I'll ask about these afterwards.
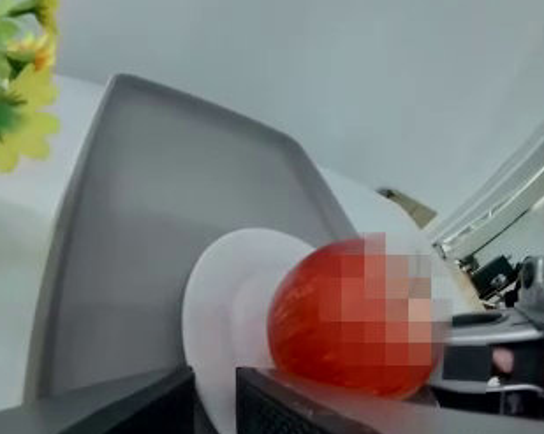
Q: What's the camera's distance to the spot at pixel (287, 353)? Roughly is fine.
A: 116 mm.
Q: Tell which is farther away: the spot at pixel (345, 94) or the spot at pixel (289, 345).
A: The spot at pixel (345, 94).
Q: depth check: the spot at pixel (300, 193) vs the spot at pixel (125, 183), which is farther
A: The spot at pixel (300, 193).
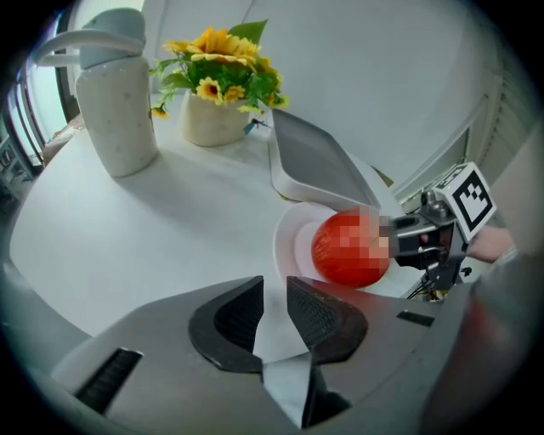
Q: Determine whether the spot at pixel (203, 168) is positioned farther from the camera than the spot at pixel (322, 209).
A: No.
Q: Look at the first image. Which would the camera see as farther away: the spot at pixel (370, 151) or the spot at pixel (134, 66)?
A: The spot at pixel (370, 151).
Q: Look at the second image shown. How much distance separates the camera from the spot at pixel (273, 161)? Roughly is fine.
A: 191 mm.
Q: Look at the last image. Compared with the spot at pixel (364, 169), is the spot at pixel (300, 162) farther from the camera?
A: No.
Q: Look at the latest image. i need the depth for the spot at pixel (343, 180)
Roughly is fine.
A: 273 mm.
